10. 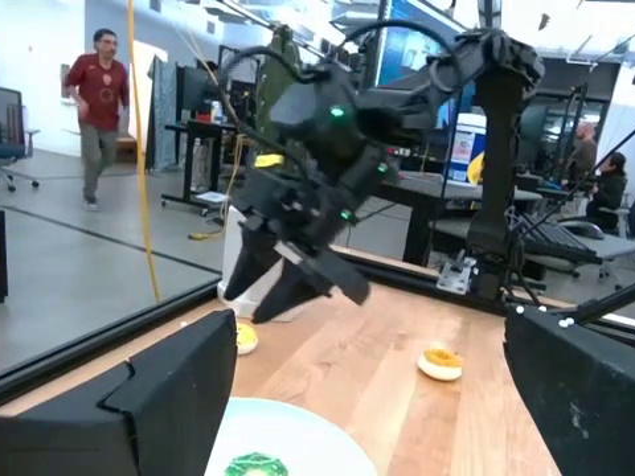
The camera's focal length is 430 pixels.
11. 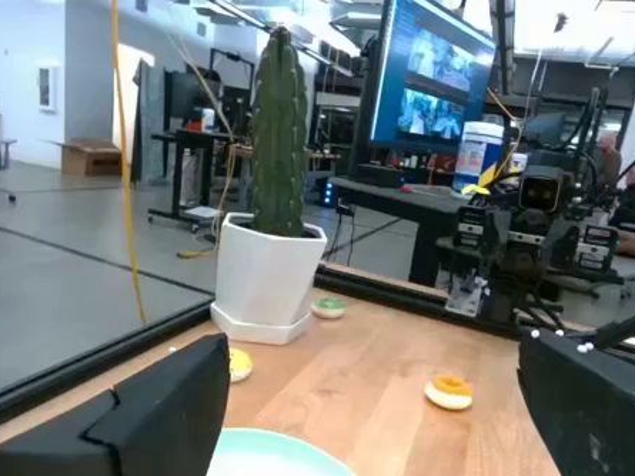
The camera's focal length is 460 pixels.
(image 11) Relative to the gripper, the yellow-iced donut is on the right.
